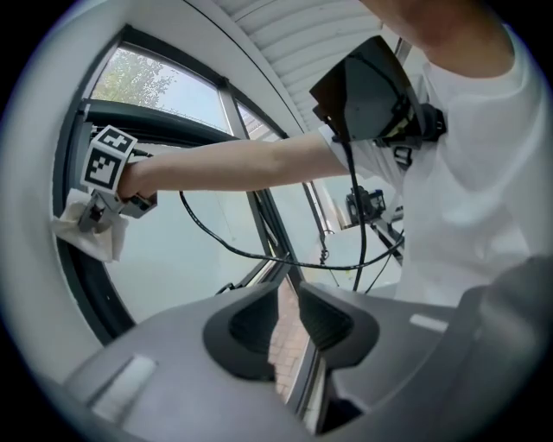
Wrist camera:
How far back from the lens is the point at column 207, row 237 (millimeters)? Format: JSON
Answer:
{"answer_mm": 508}
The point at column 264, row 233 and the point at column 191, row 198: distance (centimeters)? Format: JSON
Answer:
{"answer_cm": 47.4}
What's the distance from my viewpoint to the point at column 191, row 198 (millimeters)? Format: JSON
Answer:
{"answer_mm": 471}
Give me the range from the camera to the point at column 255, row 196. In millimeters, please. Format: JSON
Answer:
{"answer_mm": 796}
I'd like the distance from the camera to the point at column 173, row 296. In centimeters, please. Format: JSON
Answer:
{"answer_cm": 32.1}
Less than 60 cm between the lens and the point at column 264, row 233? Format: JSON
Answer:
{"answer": false}
